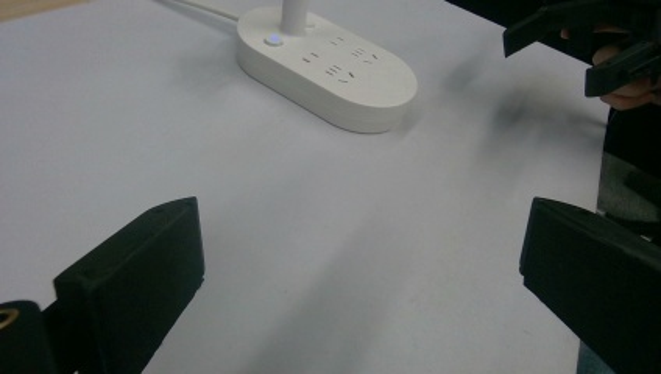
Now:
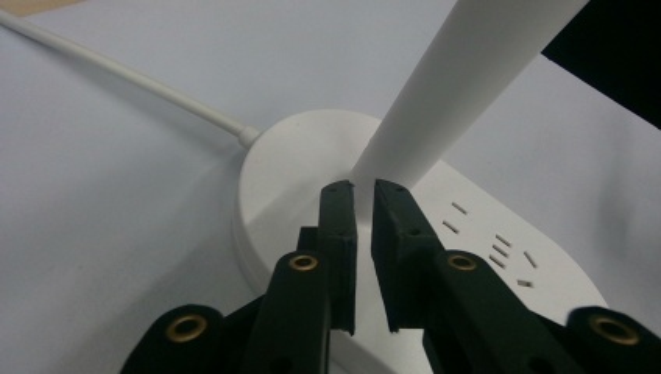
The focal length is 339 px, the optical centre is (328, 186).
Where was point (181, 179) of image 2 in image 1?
[213, 41]
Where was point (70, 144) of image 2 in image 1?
[165, 28]
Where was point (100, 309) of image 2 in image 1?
[183, 72]
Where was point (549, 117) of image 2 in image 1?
[436, 29]
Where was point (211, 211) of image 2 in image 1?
[226, 51]
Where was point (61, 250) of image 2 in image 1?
[166, 56]
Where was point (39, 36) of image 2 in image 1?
out of view
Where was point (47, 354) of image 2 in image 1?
[166, 80]
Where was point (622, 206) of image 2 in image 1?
[475, 68]
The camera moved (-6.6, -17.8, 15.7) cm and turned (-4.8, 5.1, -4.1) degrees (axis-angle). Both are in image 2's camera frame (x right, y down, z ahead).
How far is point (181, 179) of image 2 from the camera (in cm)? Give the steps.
Same point in image 1: (213, 41)
Lens distortion: small
Corrected for the turn = (213, 41) rotated by (4.8, -5.1, 4.1) degrees = (185, -10)
Disparity in y = -10 - 179 = -189 px
Pixels from centre = -10 - 186 = -196 px
Depth = (focal length × move down - pixels from centre × move ahead) / disparity = (339 × (-17.8) - (-196) × 15.7) / (-189) = (-6034.2 - (-3077.2)) / (-189) = -2957 / (-189) = 15.6 cm
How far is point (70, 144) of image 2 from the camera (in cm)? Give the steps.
Same point in image 1: (165, 28)
Lens distortion: small
Corrected for the turn = (165, 28) rotated by (4.8, -5.1, 4.1) degrees = (131, -31)
Disparity in y = -31 - 144 = -175 px
Pixels from centre = -31 - 186 = -217 px
Depth = (focal length × move down - pixels from centre × move ahead) / disparity = (339 × (-17.8) - (-217) × 15.7) / (-175) = (-6034.2 - (-3406.9)) / (-175) = -2627.3 / (-175) = 15.0 cm
